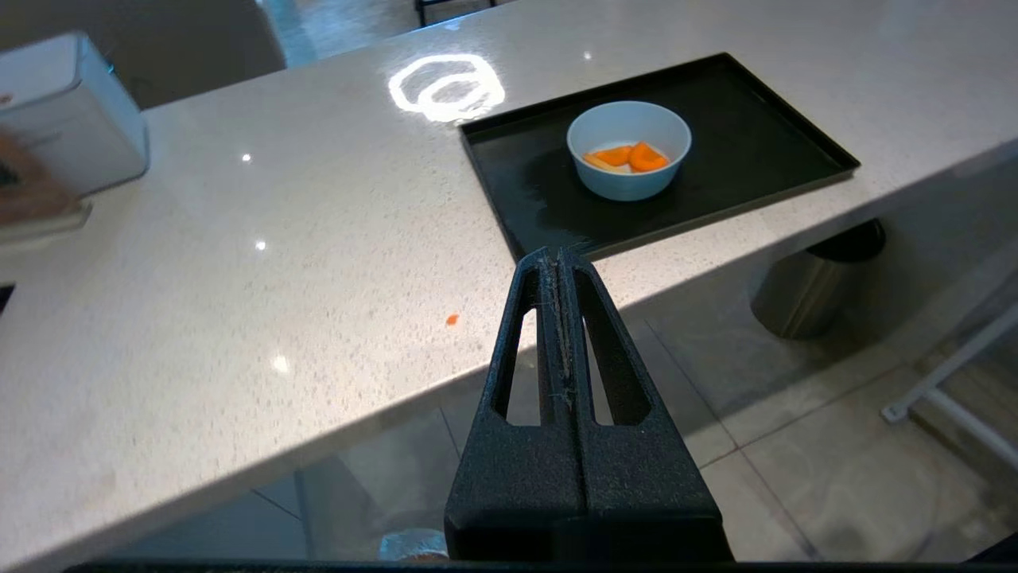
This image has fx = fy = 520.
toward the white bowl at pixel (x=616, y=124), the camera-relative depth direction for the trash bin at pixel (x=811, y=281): closer
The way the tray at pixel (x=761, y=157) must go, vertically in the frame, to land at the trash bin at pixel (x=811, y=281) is down.
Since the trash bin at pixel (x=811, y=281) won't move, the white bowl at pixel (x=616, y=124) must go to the right in the image to meet it.
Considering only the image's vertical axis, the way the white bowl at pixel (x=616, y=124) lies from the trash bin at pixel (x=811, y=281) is up.
